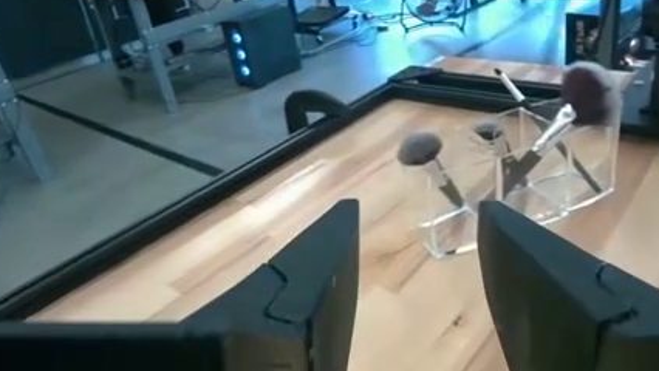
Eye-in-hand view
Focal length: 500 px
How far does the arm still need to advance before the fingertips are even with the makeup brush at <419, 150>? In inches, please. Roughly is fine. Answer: Estimated 10 inches.
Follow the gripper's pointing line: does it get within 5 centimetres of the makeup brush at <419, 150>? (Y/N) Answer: N
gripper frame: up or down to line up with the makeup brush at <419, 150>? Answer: Move the gripper down.
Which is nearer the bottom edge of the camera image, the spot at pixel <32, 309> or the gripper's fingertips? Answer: The spot at pixel <32, 309> is nearer the bottom of the camera image than the gripper's fingertips.
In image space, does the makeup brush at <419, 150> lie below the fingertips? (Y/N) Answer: N.
